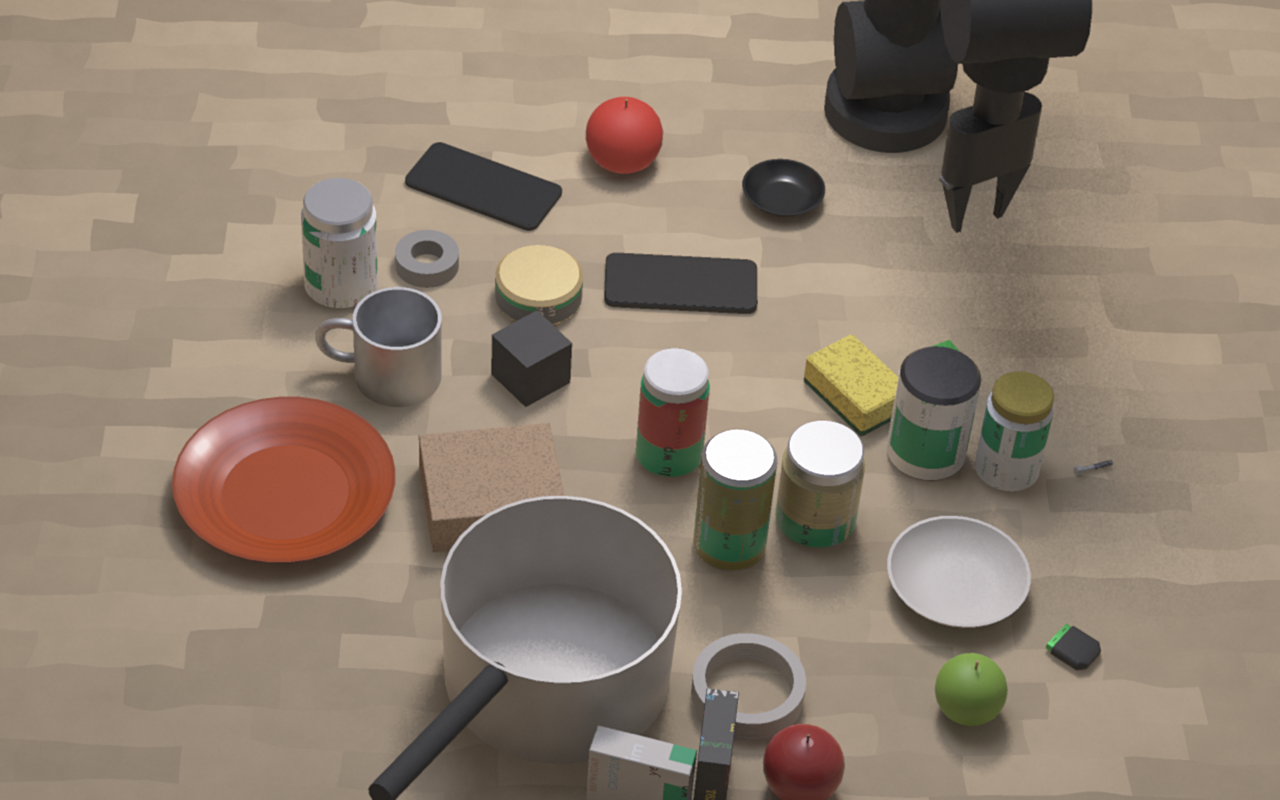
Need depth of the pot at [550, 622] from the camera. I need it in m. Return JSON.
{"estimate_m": 2.35}
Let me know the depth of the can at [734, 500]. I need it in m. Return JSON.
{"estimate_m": 2.34}
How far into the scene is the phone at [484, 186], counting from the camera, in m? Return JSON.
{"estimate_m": 2.73}
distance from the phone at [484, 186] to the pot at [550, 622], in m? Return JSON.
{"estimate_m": 0.56}
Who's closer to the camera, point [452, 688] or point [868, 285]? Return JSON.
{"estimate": "point [452, 688]"}
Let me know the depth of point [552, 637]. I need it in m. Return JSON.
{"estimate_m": 2.34}
